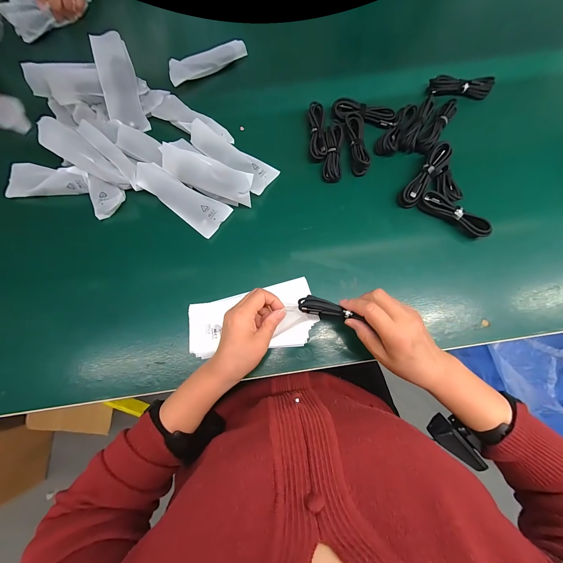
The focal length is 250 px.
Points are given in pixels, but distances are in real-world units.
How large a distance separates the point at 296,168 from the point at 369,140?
0.148m

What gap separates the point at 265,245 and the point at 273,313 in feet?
0.409

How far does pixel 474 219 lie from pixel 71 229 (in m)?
0.893

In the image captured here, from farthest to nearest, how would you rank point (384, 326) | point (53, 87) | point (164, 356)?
1. point (53, 87)
2. point (164, 356)
3. point (384, 326)

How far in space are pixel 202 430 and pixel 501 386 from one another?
1.037 metres

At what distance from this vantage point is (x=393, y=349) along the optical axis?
0.919 feet

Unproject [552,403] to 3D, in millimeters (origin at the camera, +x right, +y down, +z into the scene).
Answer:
(1101, 495, 1027)

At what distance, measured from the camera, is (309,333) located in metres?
0.374

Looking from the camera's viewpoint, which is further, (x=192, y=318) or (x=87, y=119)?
(x=87, y=119)

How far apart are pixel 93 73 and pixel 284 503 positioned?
64.7 cm

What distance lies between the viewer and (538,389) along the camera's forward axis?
1064 millimetres

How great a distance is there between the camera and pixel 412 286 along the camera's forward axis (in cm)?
39.4

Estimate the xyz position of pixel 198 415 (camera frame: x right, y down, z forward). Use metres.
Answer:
(-0.098, 0.159, 0.300)

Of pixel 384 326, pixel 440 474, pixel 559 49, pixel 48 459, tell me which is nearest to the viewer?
pixel 440 474

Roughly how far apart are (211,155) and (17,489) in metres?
1.549

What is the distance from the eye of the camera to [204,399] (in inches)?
11.58

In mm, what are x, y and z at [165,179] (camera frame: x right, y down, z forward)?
(-187, -166, 410)

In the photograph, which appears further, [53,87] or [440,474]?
[53,87]

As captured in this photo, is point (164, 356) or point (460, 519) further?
point (164, 356)

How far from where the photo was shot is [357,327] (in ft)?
1.011

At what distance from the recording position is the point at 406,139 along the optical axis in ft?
1.406

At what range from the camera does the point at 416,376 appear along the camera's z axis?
0.282 meters

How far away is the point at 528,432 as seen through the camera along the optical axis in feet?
0.891
